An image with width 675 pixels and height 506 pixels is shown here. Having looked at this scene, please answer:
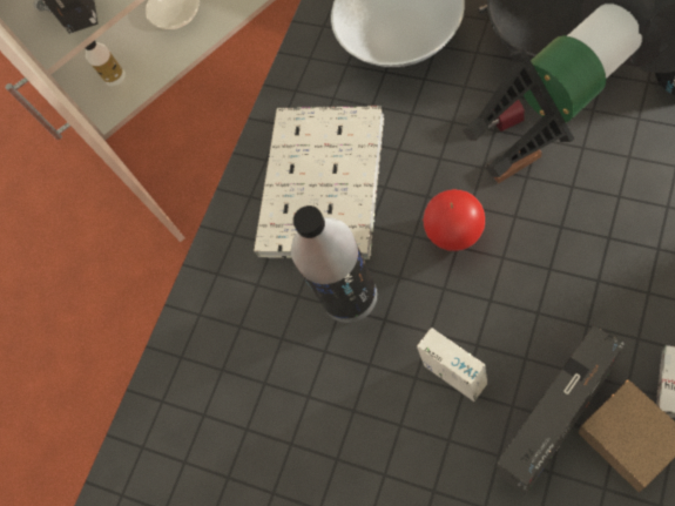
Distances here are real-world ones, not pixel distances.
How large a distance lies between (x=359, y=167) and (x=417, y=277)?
16.7 centimetres

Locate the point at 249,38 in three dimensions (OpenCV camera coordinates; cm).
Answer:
(-21.9, -53.7, 197.6)

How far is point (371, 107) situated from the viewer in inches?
41.31

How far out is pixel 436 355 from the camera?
0.832 m

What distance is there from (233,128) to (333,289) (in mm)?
1102

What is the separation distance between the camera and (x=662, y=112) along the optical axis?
982 millimetres

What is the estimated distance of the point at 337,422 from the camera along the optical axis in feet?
2.984

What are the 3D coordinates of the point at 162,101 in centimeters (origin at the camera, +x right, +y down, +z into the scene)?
(-42.8, -37.2, 195.0)

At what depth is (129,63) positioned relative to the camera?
1.999 metres

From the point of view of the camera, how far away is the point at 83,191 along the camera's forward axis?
188.8cm

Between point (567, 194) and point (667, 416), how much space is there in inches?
11.81

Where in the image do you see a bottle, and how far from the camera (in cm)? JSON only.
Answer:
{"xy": [332, 265], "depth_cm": 81.2}

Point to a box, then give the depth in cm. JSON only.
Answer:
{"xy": [634, 436], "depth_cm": 79.3}

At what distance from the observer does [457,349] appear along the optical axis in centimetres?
83.0

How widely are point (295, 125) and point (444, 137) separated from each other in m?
0.201

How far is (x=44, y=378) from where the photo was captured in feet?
5.616
